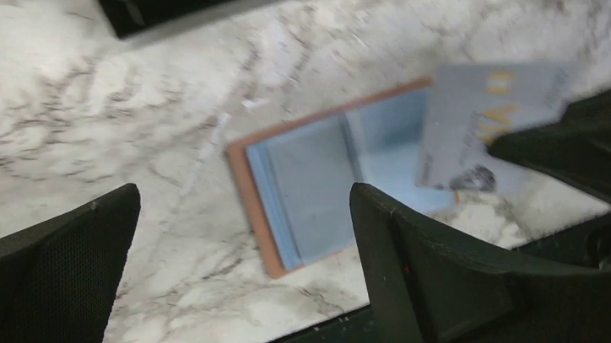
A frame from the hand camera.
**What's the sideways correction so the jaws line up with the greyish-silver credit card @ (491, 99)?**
Right 0.112 m

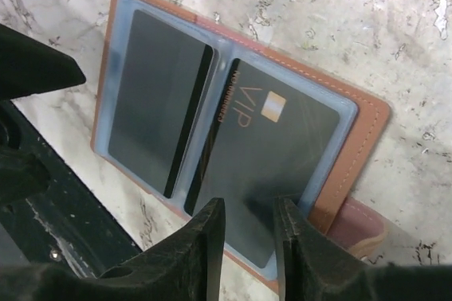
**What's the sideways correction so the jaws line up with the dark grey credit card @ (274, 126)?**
Right 0.010 m

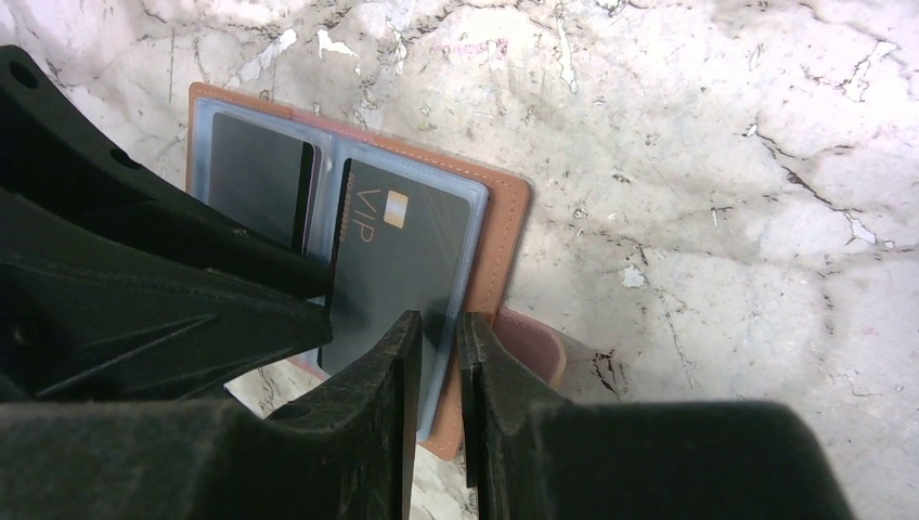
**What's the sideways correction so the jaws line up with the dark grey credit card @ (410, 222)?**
Left 0.010 m

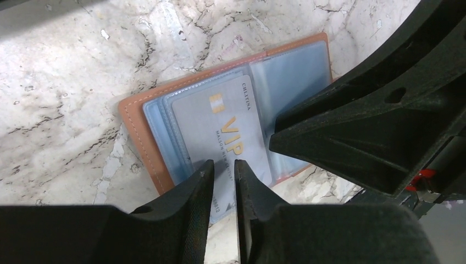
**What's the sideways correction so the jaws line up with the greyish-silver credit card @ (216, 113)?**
Left 0.004 m

